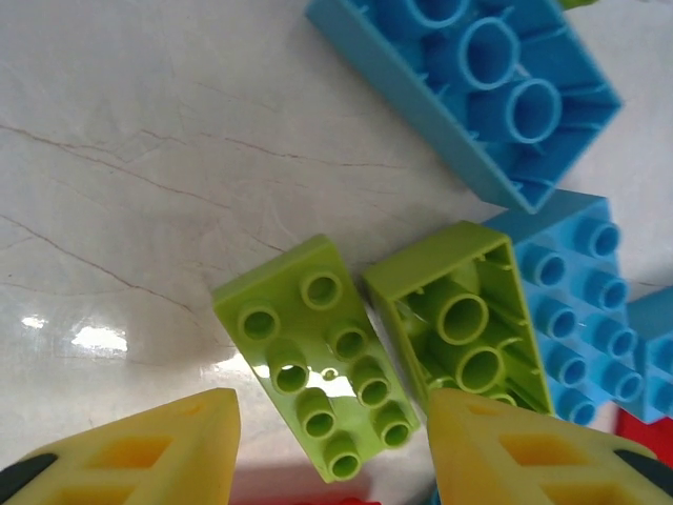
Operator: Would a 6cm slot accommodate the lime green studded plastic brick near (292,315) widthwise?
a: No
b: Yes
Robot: b
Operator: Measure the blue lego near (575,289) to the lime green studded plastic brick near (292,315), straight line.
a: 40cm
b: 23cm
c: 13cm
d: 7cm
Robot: d
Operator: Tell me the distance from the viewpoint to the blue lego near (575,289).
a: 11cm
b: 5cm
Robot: a
